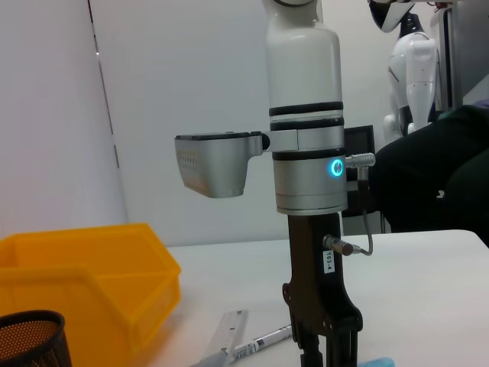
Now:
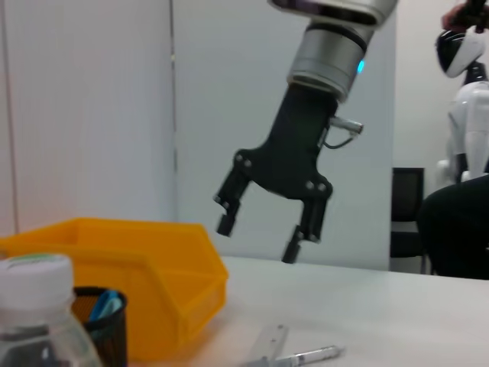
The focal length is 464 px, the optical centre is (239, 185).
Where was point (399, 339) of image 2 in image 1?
[356, 306]
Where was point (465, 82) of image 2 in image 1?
[401, 35]
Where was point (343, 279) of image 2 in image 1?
hidden
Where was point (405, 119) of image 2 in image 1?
[349, 79]
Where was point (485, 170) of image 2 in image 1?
[429, 120]
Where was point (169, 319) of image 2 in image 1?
[118, 328]
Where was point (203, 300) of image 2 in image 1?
[154, 302]
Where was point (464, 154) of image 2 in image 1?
[407, 107]
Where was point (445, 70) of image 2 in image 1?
[381, 26]
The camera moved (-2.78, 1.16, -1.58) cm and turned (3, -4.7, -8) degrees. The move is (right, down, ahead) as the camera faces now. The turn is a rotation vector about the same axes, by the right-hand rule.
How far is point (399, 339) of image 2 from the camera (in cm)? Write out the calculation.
Match in image 1: (356, 306)
Lens distortion: small
Without the rotation = (356, 306) rotated by (-3, 4.7, 8) degrees = (379, 354)
Parallax in x = 379 - 399 = -20 px
Pixels from centre = 379 - 239 = 140 px
Depth = (focal length * move right - pixels from centre * move ahead) / parallax = (464 * (-2.78) - 140 * (-1.58)) / (-20) = (-1289.92 - (-221.2)) / (-20) = -1068.72 / (-20) = 53.4 cm
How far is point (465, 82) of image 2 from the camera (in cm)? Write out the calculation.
Match in image 1: (401, 35)
Lens distortion: small
Without the rotation = (401, 35) rotated by (-3, 4.7, 8) degrees = (461, 84)
Parallax in x = 461 - 465 = -4 px, too small to triangulate
Estimated depth: about 199.5 cm
